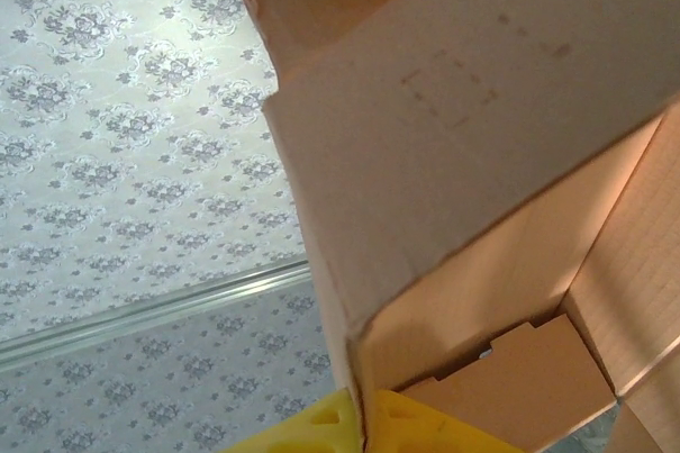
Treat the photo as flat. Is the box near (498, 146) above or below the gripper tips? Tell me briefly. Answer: In the photo, the box near (498, 146) is above the gripper tips.
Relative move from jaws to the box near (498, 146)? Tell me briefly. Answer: The fingertips need to go 1.9 cm to the right, 5.9 cm up and 0.6 cm back.
